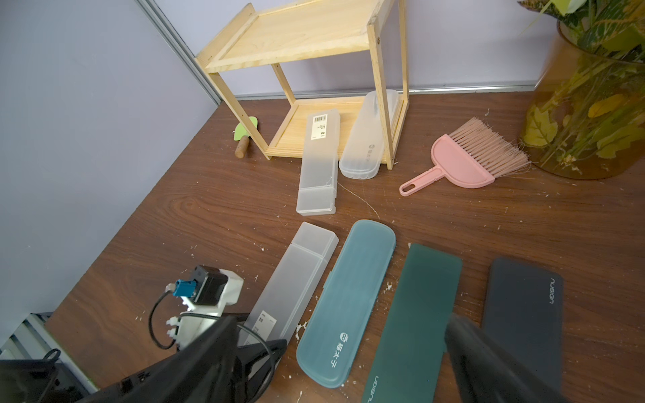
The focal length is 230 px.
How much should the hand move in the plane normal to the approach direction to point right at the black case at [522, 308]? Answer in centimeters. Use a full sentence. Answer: In the tool frame, pointing the fingers straight at the black case at [522, 308] calls for a shift of 21.4 cm to the right and 12.8 cm down.
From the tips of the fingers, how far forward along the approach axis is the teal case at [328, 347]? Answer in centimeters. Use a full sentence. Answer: The forward distance from the fingertips along the approach axis to the teal case at [328, 347] is 12.6 cm.
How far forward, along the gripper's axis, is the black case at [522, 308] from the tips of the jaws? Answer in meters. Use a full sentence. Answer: Depth-wise, along the approach, the black case at [522, 308] lies in front of the fingers by 0.119 m.
